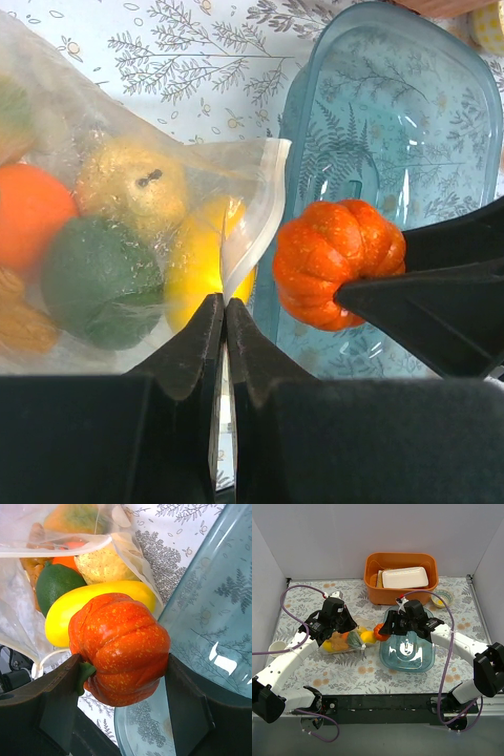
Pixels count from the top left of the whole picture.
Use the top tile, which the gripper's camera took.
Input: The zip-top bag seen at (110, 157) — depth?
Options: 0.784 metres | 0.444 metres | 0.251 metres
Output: 0.251 metres
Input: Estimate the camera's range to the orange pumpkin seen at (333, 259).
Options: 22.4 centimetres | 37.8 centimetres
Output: 22.4 centimetres
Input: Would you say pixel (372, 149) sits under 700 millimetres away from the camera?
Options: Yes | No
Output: Yes
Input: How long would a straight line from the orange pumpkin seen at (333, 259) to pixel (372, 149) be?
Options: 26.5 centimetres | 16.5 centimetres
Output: 26.5 centimetres
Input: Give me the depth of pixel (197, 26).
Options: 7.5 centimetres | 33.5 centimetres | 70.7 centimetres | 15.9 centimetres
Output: 33.5 centimetres
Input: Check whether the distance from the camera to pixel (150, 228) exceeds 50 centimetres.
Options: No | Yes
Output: No
